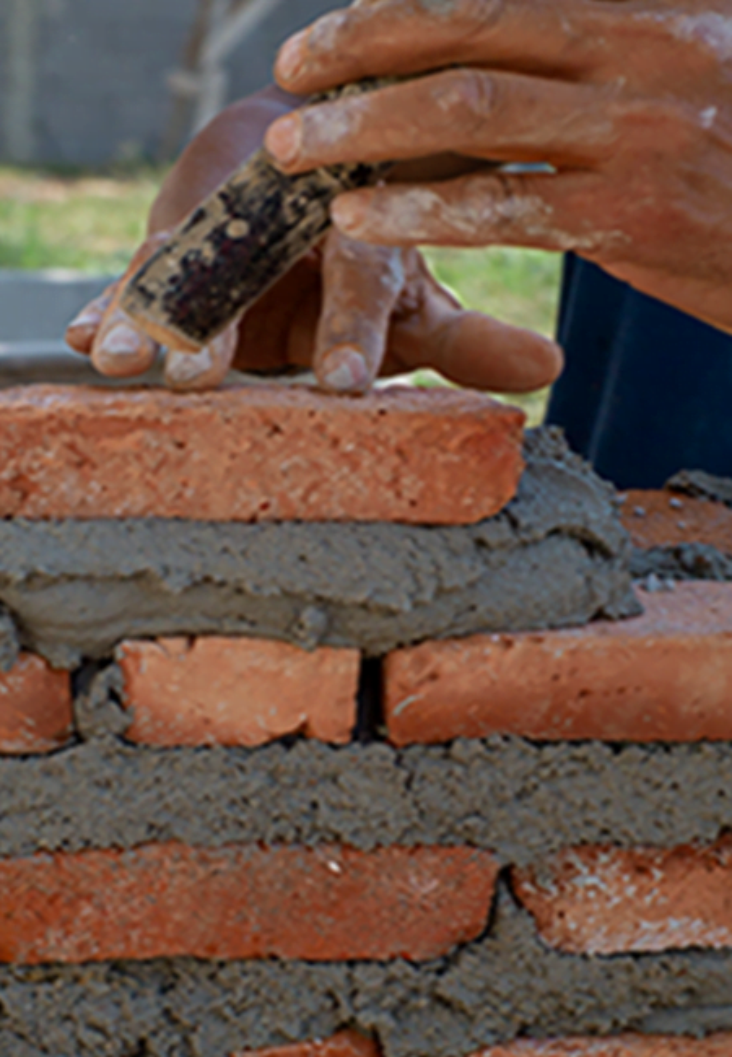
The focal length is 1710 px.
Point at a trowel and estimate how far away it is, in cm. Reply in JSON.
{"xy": [238, 244], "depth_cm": 43.9}
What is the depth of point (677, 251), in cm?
44.6
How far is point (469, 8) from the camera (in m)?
0.41
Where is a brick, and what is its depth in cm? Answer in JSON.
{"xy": [238, 690], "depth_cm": 46.9}
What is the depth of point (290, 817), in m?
0.48
